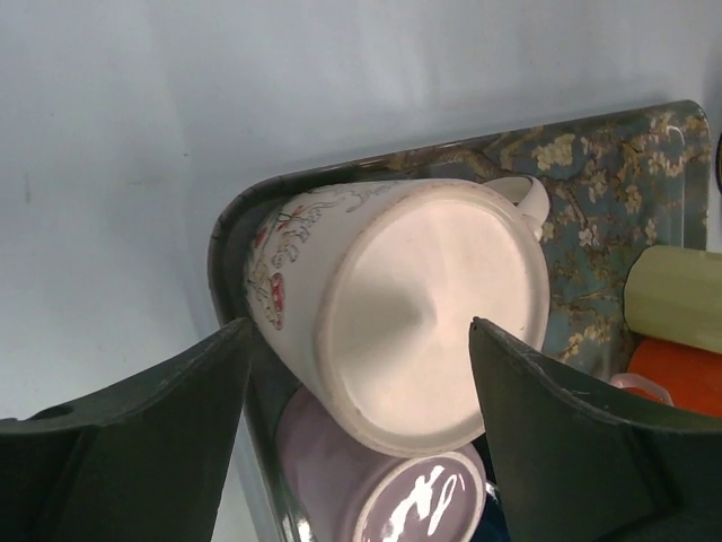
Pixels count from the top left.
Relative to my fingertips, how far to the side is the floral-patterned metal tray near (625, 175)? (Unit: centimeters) right 22.1
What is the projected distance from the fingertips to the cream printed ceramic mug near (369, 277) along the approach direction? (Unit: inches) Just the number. 0.3
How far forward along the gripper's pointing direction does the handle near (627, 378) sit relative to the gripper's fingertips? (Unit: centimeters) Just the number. 8.7
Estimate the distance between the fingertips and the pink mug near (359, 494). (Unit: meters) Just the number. 0.083
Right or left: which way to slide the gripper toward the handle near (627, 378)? right
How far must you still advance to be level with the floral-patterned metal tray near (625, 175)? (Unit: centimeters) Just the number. 21.5
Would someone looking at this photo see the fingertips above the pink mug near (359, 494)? yes
